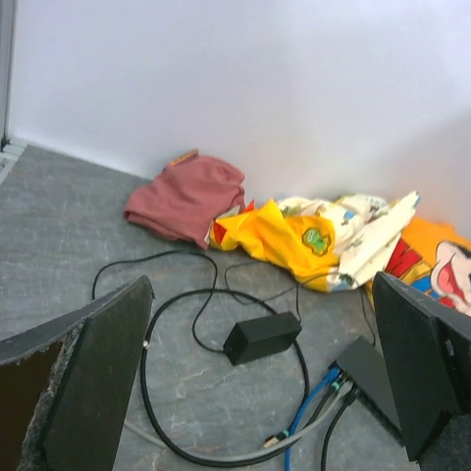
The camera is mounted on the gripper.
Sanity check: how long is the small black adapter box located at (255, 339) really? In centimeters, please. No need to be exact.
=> 12 cm
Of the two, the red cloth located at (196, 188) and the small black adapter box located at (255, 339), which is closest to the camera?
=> the small black adapter box
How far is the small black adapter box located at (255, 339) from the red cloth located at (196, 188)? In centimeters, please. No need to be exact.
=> 30 cm
